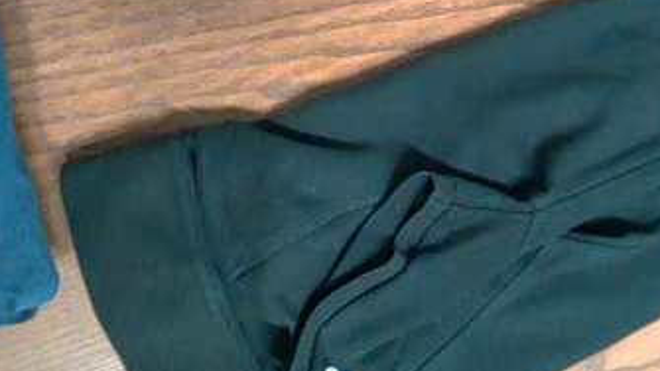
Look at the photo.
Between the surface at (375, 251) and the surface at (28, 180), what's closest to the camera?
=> surface at (28, 180)
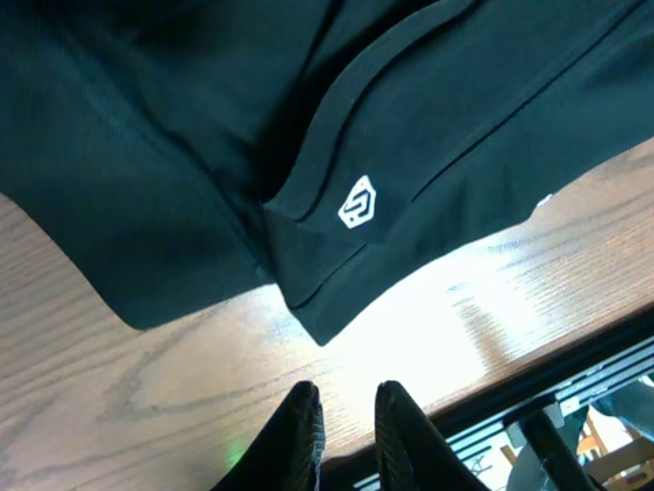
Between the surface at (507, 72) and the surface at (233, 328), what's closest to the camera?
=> surface at (507, 72)
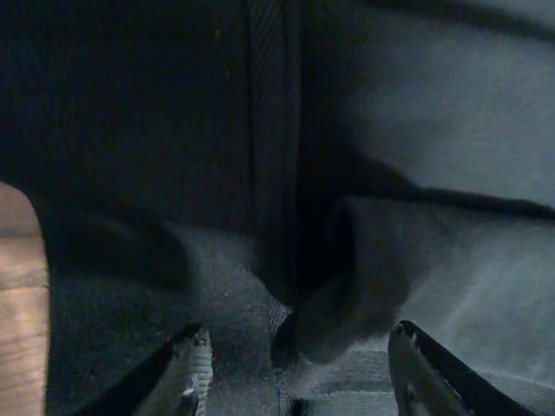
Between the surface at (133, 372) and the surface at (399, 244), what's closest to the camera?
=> surface at (133, 372)
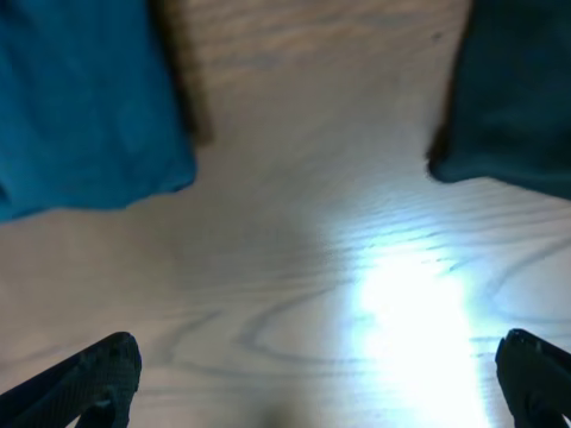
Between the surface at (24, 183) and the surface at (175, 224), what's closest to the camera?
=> surface at (24, 183)
